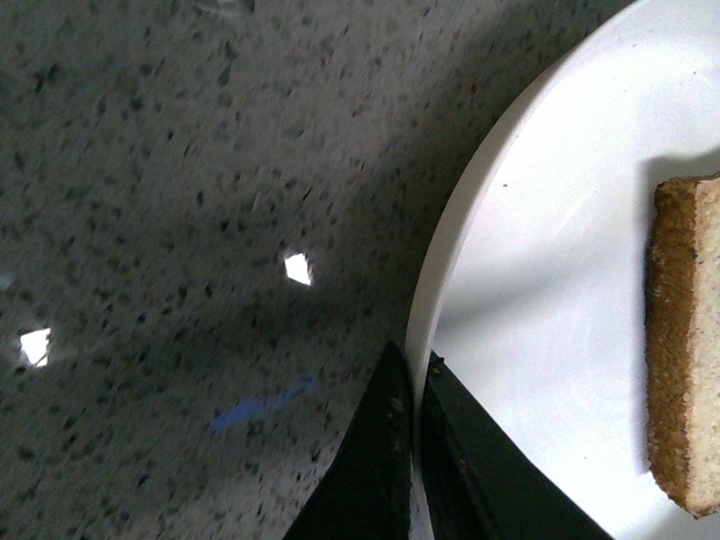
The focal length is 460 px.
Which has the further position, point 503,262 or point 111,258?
point 503,262

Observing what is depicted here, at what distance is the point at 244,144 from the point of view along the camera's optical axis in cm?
9.0

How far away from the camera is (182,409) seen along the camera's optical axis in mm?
92

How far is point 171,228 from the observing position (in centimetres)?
8.6

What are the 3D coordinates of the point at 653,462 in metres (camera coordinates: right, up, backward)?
(0.094, -0.062, -0.147)

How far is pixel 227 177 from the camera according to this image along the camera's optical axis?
0.293ft

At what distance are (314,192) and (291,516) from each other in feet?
0.245

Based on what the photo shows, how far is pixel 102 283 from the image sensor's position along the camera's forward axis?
0.082 m

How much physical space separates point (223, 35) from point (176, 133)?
0.020 metres

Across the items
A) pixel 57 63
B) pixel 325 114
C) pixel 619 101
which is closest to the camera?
pixel 57 63

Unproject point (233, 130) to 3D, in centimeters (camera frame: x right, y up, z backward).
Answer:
(-2.4, 2.7, -8.8)

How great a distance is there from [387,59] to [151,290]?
0.068 meters

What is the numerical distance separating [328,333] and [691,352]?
0.102m

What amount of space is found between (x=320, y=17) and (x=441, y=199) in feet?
0.155

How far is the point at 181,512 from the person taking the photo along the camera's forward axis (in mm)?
95

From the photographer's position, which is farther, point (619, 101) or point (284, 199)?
point (619, 101)

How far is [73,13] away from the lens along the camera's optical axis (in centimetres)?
7.5

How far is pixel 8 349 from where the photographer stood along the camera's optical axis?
0.078 metres

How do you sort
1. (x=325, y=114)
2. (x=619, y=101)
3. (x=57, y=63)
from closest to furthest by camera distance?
(x=57, y=63) < (x=325, y=114) < (x=619, y=101)

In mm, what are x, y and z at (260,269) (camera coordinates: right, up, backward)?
(-20, 0, -95)

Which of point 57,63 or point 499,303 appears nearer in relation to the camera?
point 57,63

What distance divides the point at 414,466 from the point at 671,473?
0.106 m

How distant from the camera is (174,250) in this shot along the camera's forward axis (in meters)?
0.087
